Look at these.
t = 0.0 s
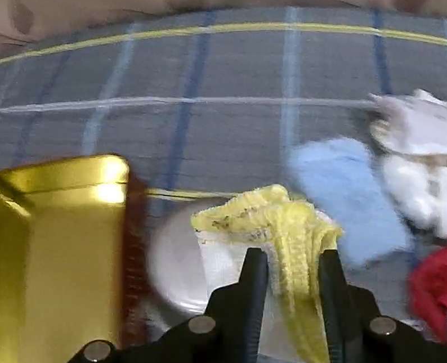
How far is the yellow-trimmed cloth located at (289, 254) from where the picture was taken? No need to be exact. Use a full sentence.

The yellow-trimmed cloth located at (289, 254) sits 13 centimetres from the camera.

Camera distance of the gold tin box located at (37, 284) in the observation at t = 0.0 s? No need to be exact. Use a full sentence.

The camera is separated from the gold tin box located at (37, 284) in the observation at t = 0.0 s by 28 centimetres.

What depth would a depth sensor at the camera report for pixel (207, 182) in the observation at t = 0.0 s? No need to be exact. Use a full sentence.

Pixel (207, 182) in the observation at t = 0.0 s lies at roughly 31 centimetres from the camera.

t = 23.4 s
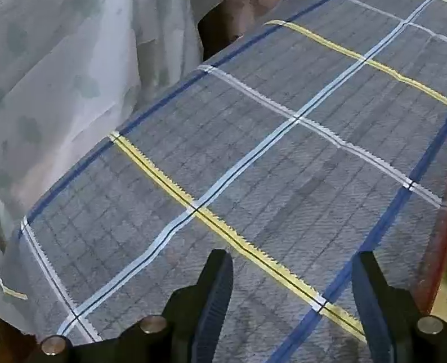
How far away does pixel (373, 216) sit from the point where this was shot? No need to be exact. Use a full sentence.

Pixel (373, 216) sits 21 centimetres from the camera.

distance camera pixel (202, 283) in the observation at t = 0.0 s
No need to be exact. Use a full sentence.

The camera sees pixel (202, 283) in the observation at t = 0.0 s at a depth of 22 centimetres.

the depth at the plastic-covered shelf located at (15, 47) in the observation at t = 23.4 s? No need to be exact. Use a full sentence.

The range from the camera to the plastic-covered shelf located at (15, 47) in the observation at t = 23.4 s is 51 centimetres.

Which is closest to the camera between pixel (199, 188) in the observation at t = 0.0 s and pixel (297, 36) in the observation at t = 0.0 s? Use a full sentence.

Comparing pixel (199, 188) in the observation at t = 0.0 s and pixel (297, 36) in the observation at t = 0.0 s, the smaller distance from the camera belongs to pixel (199, 188) in the observation at t = 0.0 s.

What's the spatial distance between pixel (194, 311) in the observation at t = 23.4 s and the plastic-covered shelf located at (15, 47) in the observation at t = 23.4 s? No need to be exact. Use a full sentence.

As the crow flies, pixel (194, 311) in the observation at t = 23.4 s to the plastic-covered shelf located at (15, 47) in the observation at t = 23.4 s is 63 centimetres.

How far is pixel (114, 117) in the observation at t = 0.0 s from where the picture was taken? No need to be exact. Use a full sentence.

Pixel (114, 117) in the observation at t = 0.0 s is at a depth of 36 centimetres.

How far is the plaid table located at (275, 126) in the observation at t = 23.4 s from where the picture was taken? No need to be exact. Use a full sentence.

Seen from the camera, the plaid table located at (275, 126) in the observation at t = 23.4 s lies at a depth of 27 centimetres.

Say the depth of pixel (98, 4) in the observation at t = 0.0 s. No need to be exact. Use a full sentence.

Measured from the camera, pixel (98, 4) in the observation at t = 0.0 s is 41 centimetres away.

